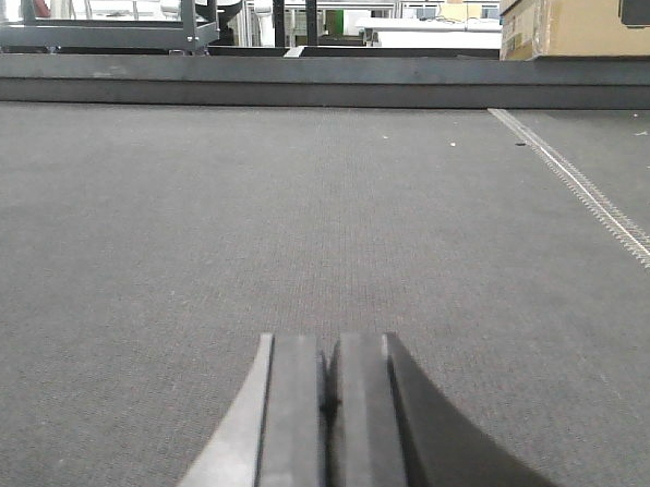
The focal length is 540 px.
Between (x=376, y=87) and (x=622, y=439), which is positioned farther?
(x=376, y=87)

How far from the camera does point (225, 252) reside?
0.450 meters

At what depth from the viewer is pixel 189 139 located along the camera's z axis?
2.437ft

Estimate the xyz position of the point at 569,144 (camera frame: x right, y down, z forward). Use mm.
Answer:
(326, -133, 720)

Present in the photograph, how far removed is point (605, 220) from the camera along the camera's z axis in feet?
1.659

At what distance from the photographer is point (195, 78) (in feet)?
2.958

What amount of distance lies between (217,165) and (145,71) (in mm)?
361

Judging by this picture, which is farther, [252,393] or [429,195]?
[429,195]

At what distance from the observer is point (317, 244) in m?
0.462

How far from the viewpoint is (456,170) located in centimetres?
63.2

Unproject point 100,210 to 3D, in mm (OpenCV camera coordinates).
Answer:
(-218, -32, 525)

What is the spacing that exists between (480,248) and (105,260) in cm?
30.9

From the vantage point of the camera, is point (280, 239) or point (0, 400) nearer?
point (0, 400)

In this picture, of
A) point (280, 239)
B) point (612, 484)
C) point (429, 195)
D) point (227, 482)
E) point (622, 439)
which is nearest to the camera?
point (227, 482)

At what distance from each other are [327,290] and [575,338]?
0.166 meters

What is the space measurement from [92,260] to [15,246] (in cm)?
7.7

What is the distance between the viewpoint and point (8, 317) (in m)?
0.366

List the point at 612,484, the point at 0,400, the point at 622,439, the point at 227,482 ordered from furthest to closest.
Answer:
the point at 0,400, the point at 622,439, the point at 612,484, the point at 227,482

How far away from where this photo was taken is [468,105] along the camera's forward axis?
90.5 centimetres

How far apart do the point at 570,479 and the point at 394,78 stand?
2.444ft

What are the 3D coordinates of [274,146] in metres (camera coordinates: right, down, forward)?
(-0.068, -0.130, 0.718)

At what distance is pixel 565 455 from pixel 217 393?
0.586ft

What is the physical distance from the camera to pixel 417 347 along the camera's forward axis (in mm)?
339
